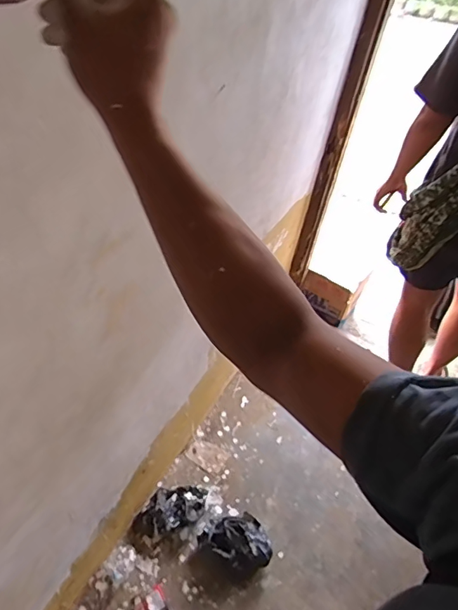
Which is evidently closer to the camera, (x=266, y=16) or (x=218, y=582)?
(x=266, y=16)

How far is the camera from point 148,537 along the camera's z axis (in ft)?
4.471

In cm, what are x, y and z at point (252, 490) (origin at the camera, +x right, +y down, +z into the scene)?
(6.8, 57.8, 153.4)

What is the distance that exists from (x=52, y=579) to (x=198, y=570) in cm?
43.6

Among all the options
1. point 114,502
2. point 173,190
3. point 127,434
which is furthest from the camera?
point 114,502

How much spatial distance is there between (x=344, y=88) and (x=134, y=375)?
0.939 meters

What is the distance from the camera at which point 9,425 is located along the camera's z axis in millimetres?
629

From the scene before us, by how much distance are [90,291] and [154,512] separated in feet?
3.011

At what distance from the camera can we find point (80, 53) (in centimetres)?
29.2

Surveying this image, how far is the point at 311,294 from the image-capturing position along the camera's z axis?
1900mm

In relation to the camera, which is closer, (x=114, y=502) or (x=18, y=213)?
(x=18, y=213)

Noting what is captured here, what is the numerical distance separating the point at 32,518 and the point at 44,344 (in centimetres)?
39.9

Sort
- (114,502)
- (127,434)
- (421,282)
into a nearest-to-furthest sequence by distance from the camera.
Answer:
1. (127,434)
2. (114,502)
3. (421,282)

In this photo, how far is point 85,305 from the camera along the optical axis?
2.216 feet

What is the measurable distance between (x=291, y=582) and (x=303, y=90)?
1.289 metres

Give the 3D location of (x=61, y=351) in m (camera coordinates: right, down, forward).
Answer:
(-0.238, 0.064, 0.656)

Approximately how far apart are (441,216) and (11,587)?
4.143 ft

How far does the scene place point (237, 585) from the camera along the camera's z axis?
4.387ft

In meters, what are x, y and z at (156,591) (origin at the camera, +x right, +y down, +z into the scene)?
(-0.196, 0.749, 1.294)

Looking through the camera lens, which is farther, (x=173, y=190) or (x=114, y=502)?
(x=114, y=502)

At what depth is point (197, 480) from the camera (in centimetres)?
151.0

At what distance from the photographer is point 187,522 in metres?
1.375

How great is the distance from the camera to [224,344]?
0.409m
